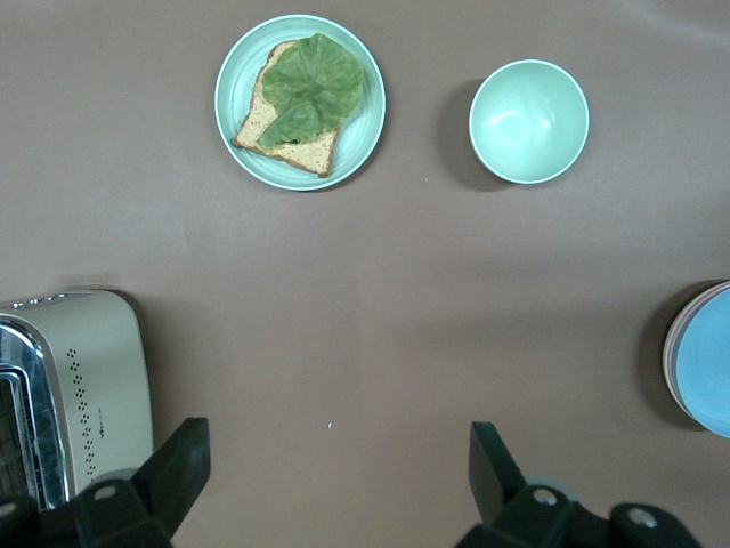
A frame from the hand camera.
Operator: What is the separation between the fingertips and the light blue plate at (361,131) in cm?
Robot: 44.0
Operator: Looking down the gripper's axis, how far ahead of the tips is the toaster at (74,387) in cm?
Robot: 24.9
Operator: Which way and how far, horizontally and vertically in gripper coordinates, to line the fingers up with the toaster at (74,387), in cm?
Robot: left by 27.1, down by 6.3
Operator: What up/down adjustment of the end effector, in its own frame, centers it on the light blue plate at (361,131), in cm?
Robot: up by 20.6
